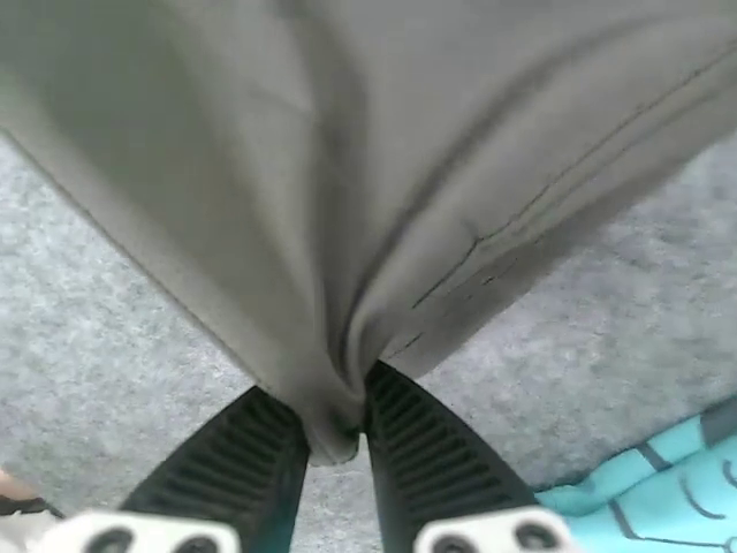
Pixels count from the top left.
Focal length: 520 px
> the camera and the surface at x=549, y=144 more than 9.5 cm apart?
yes
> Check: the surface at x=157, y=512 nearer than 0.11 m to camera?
yes
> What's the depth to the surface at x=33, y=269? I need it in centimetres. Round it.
Its depth is about 17 cm.
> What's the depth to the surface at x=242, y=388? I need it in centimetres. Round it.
It's roughly 19 cm from the lens.
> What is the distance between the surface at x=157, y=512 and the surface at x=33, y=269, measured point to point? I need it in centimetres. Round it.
That's roughly 13 cm.
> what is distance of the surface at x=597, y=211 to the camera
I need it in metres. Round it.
Estimated at 0.15 m.
